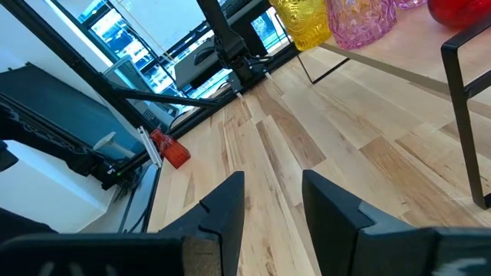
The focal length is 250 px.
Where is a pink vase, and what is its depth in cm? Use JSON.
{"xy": [362, 18], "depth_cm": 26.5}
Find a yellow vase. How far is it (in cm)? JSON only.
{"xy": [302, 14], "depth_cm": 34.3}
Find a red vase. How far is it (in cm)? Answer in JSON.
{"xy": [457, 14], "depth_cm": 19.5}
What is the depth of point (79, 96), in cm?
320.9
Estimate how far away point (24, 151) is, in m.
2.638
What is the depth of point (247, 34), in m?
1.114
